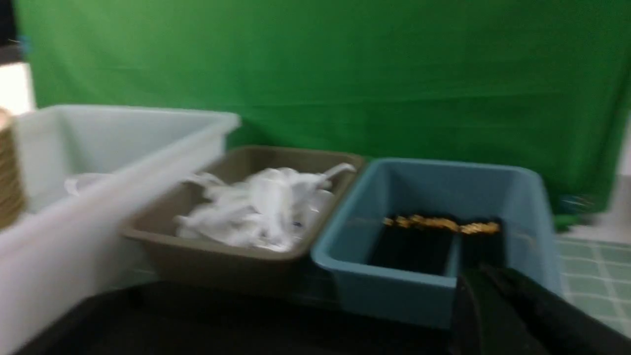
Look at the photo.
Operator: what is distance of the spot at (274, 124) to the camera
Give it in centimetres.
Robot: Looks like 76.8 centimetres.
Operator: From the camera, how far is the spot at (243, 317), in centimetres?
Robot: It's about 50.0 centimetres away.
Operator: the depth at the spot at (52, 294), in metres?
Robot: The depth is 0.439 metres.
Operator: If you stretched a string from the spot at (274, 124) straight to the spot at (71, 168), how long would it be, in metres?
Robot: roughly 0.397 metres
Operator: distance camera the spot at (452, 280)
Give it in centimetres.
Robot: It's 42.6 centimetres away.
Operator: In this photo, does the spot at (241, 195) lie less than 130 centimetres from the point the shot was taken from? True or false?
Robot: True
